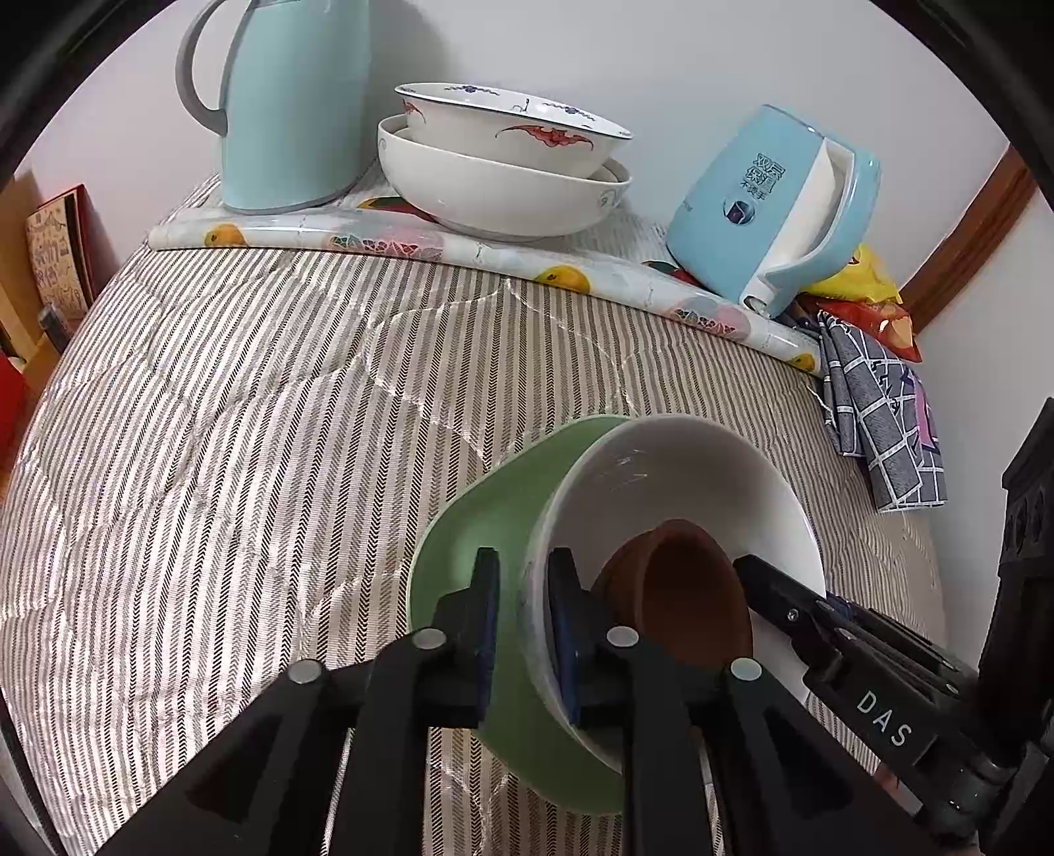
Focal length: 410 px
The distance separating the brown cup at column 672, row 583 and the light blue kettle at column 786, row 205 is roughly 31.5 cm.
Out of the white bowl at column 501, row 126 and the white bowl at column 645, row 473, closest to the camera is the white bowl at column 645, row 473.
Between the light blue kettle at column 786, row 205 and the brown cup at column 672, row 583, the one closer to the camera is the brown cup.
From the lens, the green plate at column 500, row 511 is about 13.8 cm away.
